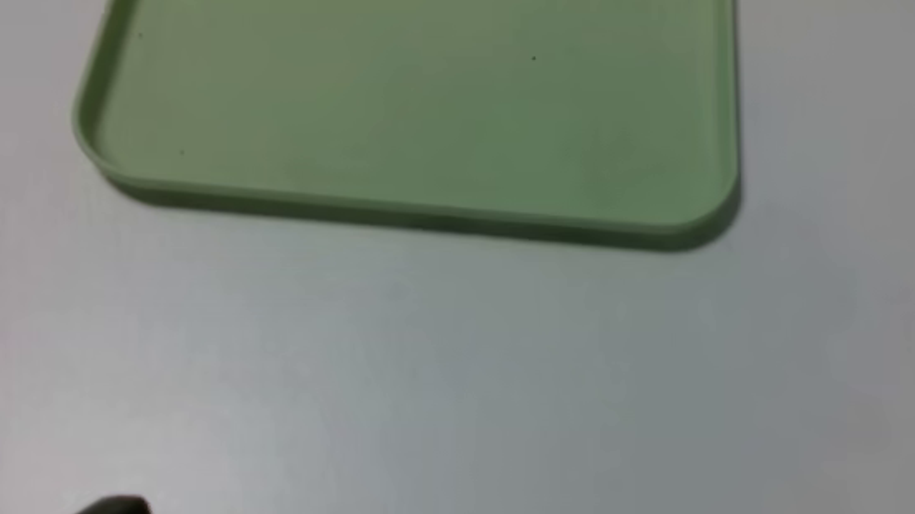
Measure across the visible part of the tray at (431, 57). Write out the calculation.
Physical span ~ 27.5 cm
Opposite edges: (87, 78), (736, 78)
Apparent span = 736 - 87 = 649 px
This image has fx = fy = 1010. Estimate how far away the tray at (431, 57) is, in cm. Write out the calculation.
Depth = focal length * physical span / apparent span = 1010 * 27.5 / 649 = 42.8 cm
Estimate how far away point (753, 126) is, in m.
0.441
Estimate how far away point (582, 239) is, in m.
0.408
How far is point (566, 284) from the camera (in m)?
0.399
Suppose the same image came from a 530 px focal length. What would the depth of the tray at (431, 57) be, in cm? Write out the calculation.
Depth = focal length * physical span / apparent span = 530 * 27.5 / 649 = 22.5 cm
